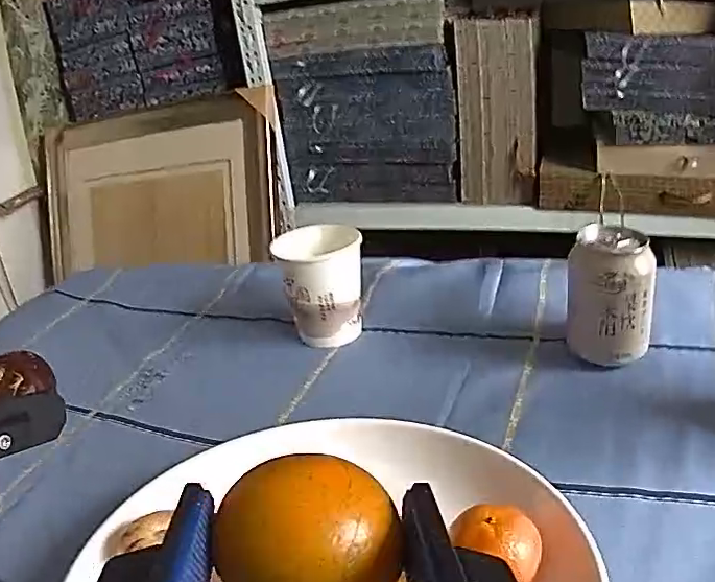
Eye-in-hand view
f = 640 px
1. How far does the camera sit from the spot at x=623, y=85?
1.1 m from the camera.
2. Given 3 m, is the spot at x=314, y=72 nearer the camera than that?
Yes.
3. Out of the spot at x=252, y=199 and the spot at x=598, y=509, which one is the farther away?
The spot at x=252, y=199 is further.
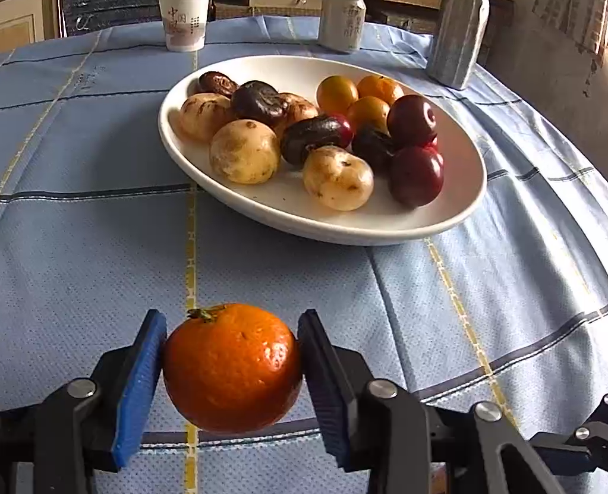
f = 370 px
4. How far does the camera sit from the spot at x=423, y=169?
0.2 m from the camera.
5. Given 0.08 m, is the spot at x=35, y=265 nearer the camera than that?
No.
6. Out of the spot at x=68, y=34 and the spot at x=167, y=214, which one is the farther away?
The spot at x=68, y=34 is further.
